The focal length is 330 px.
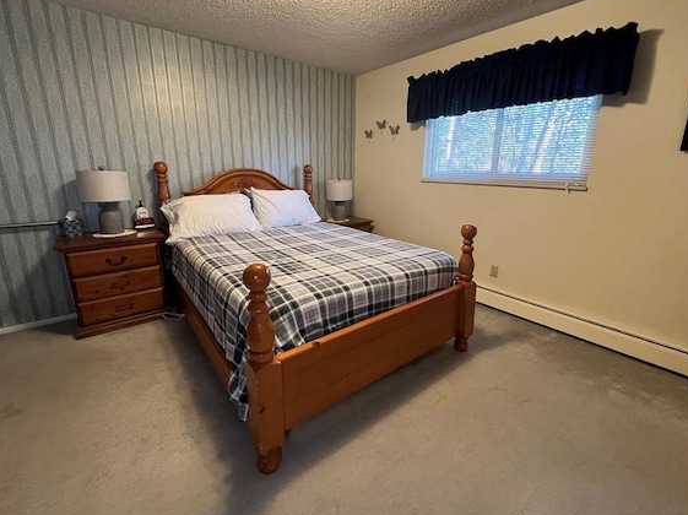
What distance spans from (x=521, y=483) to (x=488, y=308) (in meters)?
1.71

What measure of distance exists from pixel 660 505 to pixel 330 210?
3.36 meters

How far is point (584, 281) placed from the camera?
2286 millimetres

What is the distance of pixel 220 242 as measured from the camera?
2.39 metres

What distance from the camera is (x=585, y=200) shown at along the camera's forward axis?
2197 millimetres

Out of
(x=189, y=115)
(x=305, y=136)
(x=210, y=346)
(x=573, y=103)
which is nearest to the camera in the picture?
(x=210, y=346)

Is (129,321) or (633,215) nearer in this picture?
(633,215)

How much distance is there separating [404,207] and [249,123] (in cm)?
178

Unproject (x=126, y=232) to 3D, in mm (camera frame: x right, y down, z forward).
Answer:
(-1670, -200, 2555)

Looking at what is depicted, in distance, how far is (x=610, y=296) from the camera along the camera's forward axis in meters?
2.18

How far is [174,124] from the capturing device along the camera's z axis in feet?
9.06

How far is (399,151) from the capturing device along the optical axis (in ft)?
11.3

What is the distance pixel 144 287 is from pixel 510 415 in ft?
8.36

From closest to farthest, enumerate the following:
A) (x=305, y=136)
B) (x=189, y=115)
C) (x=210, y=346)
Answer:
(x=210, y=346) → (x=189, y=115) → (x=305, y=136)

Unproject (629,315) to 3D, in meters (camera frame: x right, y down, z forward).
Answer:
(1.87, 0.38, 2.12)

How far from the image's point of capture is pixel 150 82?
2.59 m

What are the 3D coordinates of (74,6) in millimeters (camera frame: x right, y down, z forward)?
(-1844, -1722, 2212)

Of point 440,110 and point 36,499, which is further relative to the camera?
point 440,110

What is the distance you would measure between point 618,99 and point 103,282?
360cm

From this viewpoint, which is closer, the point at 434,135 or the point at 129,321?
the point at 129,321

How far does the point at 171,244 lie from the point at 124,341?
725 millimetres

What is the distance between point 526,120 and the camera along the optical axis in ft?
7.93

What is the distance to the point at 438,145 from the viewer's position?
309cm
